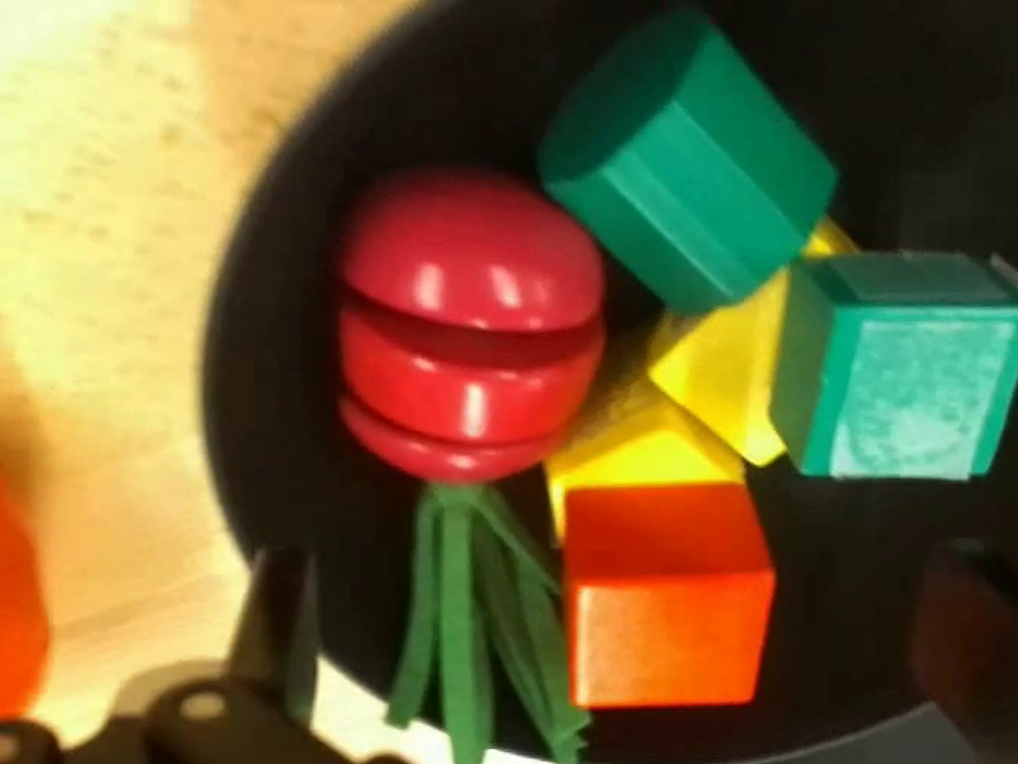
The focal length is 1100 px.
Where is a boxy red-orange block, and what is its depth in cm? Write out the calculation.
Pixel: (667, 558)
Edges: (667, 487), (673, 705)
Size in pixels = sqrt((673 - 667)**2 + (705 - 487)**2) = 218 px
Real size ~ 4.4 cm
Distance from the camera = focal length * real size / size in pixels = 1100 * 4.4 / 218 = 22.2 cm
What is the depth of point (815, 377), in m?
0.19
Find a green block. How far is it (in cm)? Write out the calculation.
Pixel: (906, 323)
Edges: (899, 475), (912, 253)
Size in pixels = sqrt((912 - 899)**2 + (475 - 253)**2) = 222 px
Real size ~ 4.0 cm
Distance from the camera = focal length * real size / size in pixels = 1100 * 4.0 / 222 = 19.8 cm
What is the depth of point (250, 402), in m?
0.20
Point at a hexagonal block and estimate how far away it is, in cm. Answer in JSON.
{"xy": [715, 349], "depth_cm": 21.5}
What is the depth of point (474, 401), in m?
0.20
